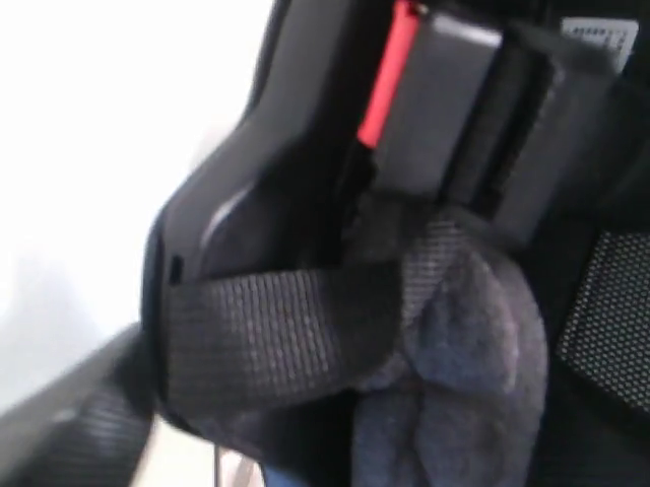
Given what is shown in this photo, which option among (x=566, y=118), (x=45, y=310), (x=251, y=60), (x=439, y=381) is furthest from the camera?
(x=251, y=60)

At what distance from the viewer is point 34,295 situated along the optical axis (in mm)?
161

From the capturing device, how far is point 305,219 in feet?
0.289

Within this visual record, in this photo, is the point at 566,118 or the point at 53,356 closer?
the point at 566,118

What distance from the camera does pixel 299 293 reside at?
80 mm

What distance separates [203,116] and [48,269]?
0.097m

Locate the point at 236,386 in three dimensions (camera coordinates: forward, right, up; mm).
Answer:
(80, -14, -26)

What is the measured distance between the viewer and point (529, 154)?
0.062 m

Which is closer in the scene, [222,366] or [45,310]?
[222,366]

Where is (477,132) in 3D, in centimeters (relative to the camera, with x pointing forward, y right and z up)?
(6.5, 2.0, 1.2)

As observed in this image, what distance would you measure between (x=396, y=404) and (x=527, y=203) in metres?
0.049

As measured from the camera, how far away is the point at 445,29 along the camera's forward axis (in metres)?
0.062

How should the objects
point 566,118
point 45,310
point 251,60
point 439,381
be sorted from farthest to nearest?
point 251,60
point 45,310
point 439,381
point 566,118

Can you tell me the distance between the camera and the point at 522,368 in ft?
0.259

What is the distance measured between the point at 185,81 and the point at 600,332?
0.205 m

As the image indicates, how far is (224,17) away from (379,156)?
7.84 inches

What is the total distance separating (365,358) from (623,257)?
108 millimetres

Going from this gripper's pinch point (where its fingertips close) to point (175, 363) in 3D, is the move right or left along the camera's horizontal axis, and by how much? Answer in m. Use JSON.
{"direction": "left", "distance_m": 0.024}

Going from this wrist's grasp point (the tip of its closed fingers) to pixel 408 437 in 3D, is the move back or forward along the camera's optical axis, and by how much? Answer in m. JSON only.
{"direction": "back", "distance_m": 0.027}

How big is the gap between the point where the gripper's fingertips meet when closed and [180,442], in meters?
0.198

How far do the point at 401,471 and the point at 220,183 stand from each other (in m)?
0.062

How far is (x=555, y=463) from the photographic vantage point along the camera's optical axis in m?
0.083

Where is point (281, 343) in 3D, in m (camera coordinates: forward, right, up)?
(0.079, -0.007, -0.019)

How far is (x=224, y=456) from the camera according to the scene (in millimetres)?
267

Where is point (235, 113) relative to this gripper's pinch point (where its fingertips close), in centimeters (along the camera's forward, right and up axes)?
(11.9, -4.2, 8.4)

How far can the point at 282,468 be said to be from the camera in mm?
99

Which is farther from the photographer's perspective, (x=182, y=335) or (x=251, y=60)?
(x=251, y=60)
